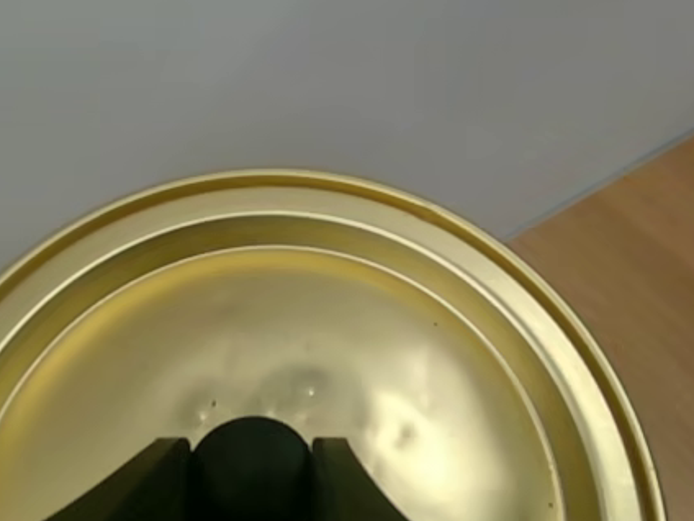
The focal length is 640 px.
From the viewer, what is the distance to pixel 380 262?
0.544 ft

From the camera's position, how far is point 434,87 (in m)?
0.263

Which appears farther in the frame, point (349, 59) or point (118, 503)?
point (349, 59)

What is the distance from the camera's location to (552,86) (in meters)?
0.317

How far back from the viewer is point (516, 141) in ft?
1.106

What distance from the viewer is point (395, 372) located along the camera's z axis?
156 mm

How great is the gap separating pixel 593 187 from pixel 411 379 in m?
0.339

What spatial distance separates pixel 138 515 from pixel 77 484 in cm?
6.1

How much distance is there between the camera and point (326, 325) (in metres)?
0.160

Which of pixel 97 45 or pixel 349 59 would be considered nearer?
pixel 97 45

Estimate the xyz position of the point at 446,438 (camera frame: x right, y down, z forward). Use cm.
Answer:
(2.3, 4.2, 15.0)

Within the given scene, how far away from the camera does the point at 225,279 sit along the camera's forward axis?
6.44 inches

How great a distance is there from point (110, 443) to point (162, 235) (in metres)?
0.052

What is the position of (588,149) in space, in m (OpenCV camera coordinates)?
(0.147, -0.067, 0.400)

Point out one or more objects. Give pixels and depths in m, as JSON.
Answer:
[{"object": "lid", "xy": [279, 339], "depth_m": 0.158}]

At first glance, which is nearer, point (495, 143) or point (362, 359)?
point (362, 359)

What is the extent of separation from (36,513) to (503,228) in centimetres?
32.8

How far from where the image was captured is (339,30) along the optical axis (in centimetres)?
21.1
